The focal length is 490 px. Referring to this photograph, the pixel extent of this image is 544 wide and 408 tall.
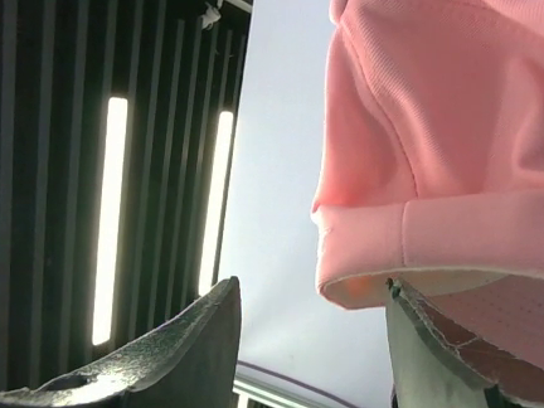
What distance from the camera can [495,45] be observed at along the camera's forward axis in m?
0.166

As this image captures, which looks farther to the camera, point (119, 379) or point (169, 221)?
point (169, 221)

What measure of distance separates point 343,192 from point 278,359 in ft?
2.974

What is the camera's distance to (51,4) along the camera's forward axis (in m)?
1.828

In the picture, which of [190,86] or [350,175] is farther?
[190,86]

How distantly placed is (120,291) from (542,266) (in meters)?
2.513

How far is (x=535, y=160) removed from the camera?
156 mm

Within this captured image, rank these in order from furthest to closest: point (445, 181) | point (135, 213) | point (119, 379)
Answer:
1. point (135, 213)
2. point (445, 181)
3. point (119, 379)

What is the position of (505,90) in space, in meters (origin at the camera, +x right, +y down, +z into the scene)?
(0.081, -0.040, 0.166)

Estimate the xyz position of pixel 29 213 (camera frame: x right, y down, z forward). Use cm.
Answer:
(-89.8, 3.8, 191.3)

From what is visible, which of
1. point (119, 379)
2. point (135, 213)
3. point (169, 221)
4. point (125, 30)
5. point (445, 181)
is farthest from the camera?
point (169, 221)

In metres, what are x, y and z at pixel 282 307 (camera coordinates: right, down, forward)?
(0.023, 0.216, 1.011)

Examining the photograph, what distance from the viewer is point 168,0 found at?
2.396 meters

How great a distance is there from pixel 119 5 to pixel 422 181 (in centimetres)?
228.0

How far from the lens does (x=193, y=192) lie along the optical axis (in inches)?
111.47

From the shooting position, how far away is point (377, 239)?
15.8 cm

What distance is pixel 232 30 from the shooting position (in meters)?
2.860

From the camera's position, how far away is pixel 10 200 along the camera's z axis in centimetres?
183.6

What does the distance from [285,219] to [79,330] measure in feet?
5.486

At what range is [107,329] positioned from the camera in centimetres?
239.8

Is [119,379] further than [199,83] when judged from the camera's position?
No

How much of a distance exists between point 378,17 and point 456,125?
0.152 ft

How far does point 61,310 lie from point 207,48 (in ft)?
4.870
